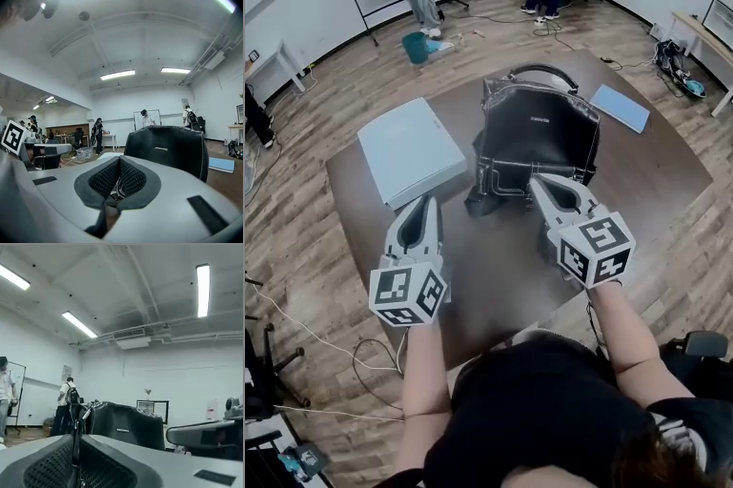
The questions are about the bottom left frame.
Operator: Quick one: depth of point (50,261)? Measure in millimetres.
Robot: Estimated at 1876 millimetres.
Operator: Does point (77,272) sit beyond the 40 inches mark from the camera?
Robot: yes
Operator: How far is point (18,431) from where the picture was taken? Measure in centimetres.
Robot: Looks like 223.2 centimetres.
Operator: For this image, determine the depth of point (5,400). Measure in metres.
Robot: I'd say 1.683 metres.
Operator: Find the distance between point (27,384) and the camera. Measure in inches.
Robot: 115.8 inches, roughly.
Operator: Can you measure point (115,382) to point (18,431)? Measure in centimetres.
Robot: The distance is about 316.3 centimetres.
